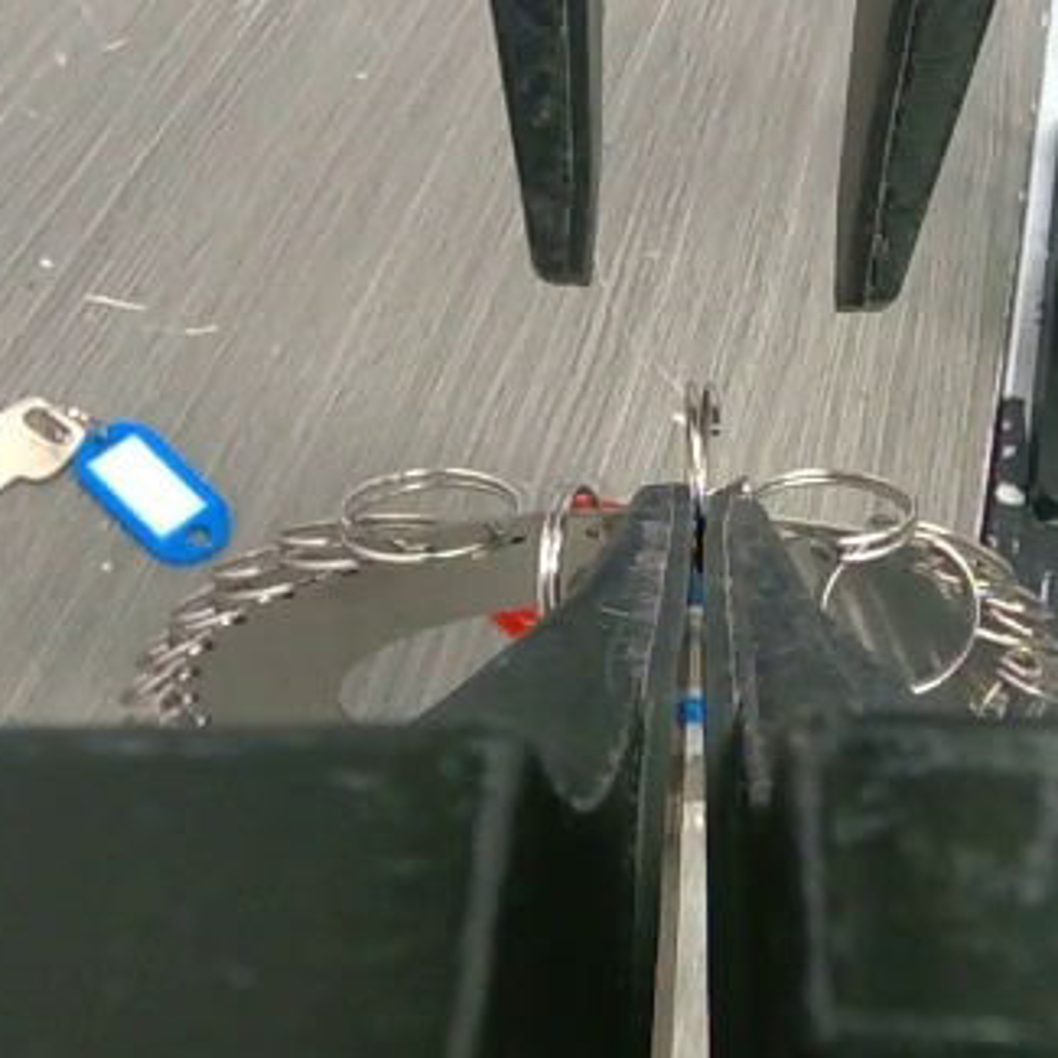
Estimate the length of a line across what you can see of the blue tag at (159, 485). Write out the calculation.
Actual span ≈ 2.1 cm
Opposite edges: (123, 522), (183, 462)
Span in pixels = √((183 - 123)² + (522 - 462)²) = 85 px
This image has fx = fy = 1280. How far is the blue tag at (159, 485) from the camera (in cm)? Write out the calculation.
Distance = focal length · actual span / span in pixels = 1280 · 2.1 / 85 = 31.6 cm
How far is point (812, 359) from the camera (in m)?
0.41
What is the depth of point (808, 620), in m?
0.10
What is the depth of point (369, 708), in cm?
32.1
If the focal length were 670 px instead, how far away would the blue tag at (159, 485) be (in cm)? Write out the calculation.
Distance = focal length · actual span / span in pixels = 670 · 2.1 / 85 = 16.6 cm
